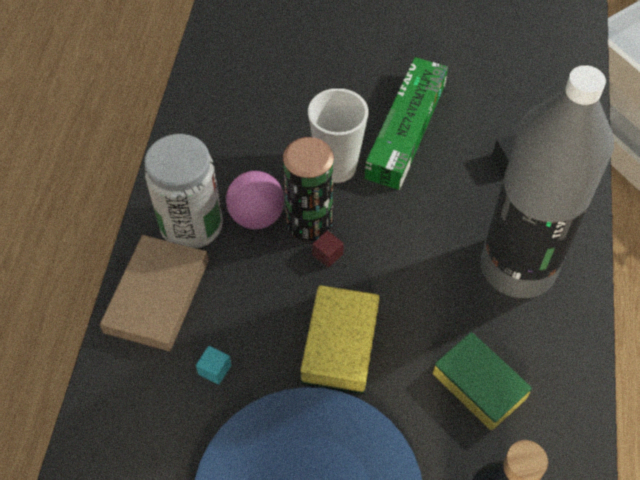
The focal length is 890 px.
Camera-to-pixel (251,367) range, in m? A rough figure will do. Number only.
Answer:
0.96
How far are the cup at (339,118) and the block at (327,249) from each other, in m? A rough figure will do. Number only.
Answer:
0.17
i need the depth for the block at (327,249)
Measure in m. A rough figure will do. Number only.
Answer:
1.01
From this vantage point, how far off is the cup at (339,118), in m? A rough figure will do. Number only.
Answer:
1.06
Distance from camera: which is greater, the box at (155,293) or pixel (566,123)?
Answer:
box at (155,293)
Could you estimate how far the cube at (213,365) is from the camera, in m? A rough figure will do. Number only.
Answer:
0.93
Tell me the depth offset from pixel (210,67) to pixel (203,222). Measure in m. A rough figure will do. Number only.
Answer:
-0.19
